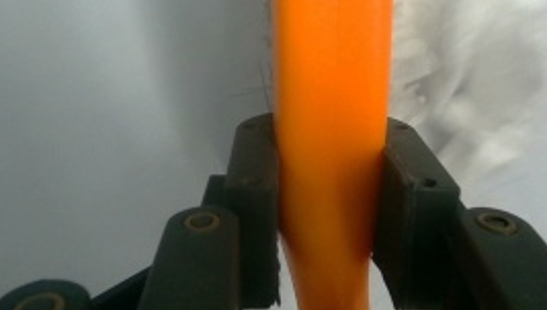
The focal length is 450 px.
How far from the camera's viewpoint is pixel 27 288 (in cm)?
6.2

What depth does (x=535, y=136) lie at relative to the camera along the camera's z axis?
0.576ft

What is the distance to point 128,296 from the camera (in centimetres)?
6.9

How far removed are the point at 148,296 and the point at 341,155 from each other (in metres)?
0.04

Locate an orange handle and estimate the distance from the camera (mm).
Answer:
[332,35], 81 mm

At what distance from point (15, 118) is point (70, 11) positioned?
0.04 meters

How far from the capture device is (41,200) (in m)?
0.15

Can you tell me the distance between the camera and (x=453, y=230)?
7.5 centimetres

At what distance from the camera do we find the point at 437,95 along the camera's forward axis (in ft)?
0.55

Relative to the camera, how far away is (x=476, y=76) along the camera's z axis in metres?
0.17

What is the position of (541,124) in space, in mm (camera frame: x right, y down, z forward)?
(108, -12, 176)

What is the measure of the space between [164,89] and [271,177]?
0.280ft

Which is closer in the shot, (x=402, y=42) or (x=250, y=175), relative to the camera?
(x=250, y=175)

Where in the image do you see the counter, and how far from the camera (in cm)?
[54,66], 14.7 cm

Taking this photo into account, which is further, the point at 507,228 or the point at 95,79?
the point at 95,79

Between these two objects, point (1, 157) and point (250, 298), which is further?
point (1, 157)

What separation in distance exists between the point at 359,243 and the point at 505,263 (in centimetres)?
3.4

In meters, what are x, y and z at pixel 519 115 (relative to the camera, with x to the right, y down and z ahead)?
(0.098, -0.016, 0.174)

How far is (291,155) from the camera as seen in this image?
0.09 m
